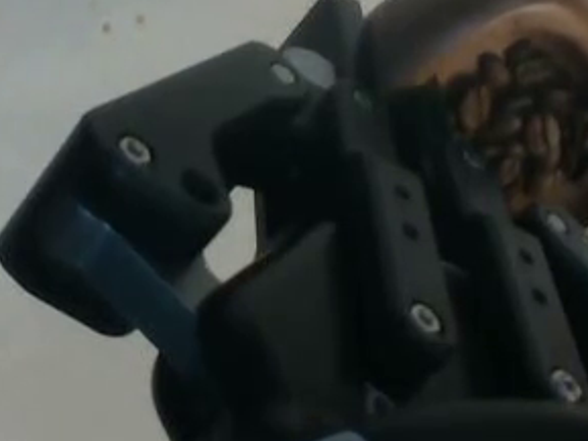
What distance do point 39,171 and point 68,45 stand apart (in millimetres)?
60

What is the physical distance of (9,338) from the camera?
511 mm

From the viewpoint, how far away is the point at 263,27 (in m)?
0.424

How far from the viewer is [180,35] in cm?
41.5

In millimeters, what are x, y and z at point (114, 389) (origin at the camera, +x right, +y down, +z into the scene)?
(-82, 78, 564)

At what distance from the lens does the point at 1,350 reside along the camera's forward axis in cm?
51.5

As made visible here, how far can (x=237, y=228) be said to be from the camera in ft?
1.644

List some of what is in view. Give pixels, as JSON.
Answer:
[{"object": "cup", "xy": [511, 51]}]

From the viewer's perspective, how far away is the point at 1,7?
383mm

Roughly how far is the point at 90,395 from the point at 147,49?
20.6 cm

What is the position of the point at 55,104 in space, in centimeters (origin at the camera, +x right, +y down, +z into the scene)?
(-8.2, -4.0, 42.1)

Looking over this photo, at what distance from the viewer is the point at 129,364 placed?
0.553 m

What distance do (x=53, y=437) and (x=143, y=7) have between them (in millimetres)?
256

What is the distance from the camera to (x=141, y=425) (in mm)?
594
